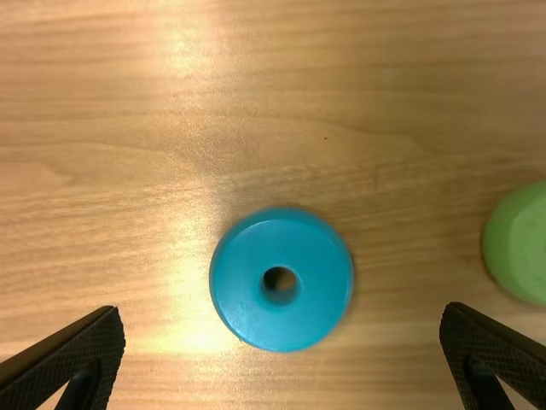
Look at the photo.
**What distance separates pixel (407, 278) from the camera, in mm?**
154 millimeters.

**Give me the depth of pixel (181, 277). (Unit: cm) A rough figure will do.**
16 centimeters.

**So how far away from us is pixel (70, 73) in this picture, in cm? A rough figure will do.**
16 centimeters.

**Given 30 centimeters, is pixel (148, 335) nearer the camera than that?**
Yes.

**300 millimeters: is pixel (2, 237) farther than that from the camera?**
No.

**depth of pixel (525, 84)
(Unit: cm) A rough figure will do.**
14 centimeters.

